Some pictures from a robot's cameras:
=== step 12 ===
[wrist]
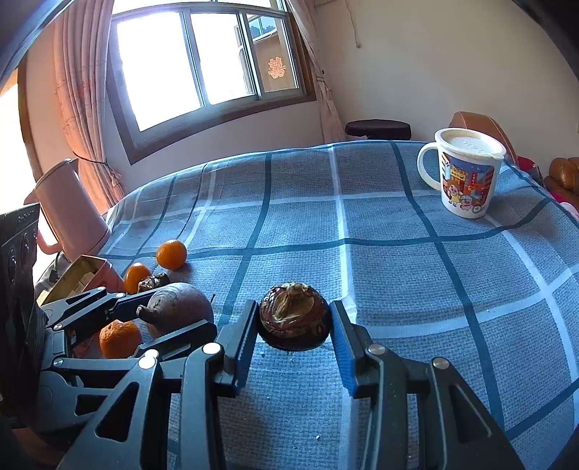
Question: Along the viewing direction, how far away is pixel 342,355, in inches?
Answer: 3.3 inches.

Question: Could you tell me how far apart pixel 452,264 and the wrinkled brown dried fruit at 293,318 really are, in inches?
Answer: 6.7 inches.

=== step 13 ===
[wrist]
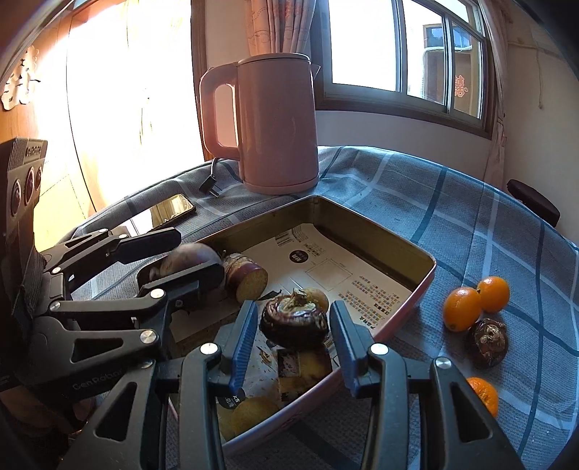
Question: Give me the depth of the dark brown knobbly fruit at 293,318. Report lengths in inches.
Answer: 4.0 inches.

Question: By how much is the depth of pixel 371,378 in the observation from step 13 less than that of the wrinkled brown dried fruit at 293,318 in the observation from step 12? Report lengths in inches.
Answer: 1.5 inches.

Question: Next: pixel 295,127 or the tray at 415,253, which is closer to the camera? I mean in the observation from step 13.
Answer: The tray at 415,253.

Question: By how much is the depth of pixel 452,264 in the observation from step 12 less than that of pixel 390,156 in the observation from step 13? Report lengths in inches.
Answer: 6.7 inches.

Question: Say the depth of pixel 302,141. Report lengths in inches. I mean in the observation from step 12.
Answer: 76.6 inches.

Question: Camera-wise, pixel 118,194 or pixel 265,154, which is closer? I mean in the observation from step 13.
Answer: Pixel 265,154.

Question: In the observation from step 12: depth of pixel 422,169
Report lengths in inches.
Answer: 10.2 inches.

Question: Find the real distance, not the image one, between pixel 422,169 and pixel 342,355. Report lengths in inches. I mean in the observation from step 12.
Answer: 11.2 inches.

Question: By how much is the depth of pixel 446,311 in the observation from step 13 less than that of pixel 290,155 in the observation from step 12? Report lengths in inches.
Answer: 7.6 inches.

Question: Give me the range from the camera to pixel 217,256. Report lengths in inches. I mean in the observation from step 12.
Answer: 9.8 inches.

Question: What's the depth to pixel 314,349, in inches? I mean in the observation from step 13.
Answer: 4.5 inches.

